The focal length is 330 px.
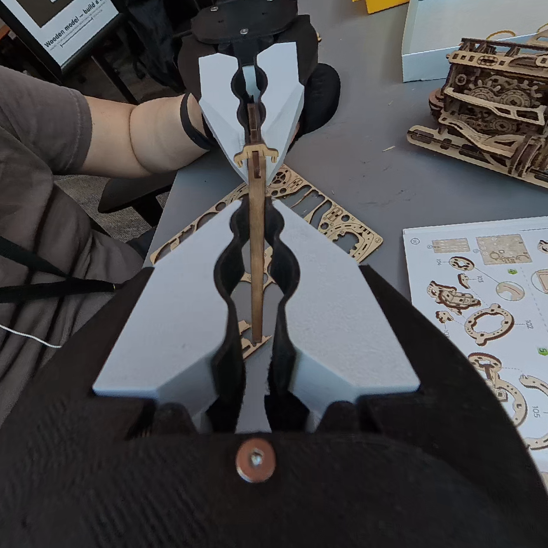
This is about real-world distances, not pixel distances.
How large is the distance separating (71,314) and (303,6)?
61.0 centimetres

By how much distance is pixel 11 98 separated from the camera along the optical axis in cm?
31.7

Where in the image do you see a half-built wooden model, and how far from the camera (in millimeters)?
(517, 107), 231 millimeters

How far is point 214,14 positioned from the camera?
0.206m

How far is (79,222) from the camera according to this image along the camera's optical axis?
0.393 m

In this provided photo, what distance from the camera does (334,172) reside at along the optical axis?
334mm

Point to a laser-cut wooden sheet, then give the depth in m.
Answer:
(329,219), 0.307 m

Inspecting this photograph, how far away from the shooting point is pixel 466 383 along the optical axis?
70 mm

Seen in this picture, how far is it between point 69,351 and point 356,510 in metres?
0.061

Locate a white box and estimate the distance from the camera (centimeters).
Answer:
(509, 5), 35.7 centimeters

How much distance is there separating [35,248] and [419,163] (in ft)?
1.302

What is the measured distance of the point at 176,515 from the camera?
0.162ft

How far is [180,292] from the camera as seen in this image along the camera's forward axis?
3.42 inches

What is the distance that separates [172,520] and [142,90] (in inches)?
110.55

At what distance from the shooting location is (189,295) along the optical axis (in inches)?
3.39

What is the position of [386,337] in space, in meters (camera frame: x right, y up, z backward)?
(0.025, -0.013, -0.078)

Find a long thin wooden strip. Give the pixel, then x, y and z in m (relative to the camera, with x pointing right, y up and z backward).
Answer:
(256, 266), at (-0.008, 0.005, -0.140)

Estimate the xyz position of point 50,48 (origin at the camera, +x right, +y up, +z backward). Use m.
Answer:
(-0.475, 0.479, -0.624)
